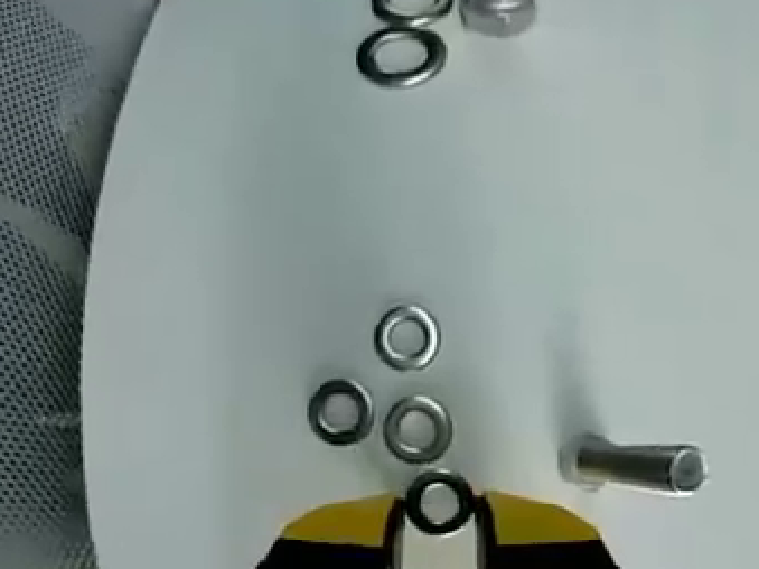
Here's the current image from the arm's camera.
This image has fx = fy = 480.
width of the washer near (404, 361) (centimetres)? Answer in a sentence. The width of the washer near (404, 361) is 1.9 centimetres.
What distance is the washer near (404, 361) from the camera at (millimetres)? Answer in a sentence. The depth of the washer near (404, 361) is 138 millimetres.
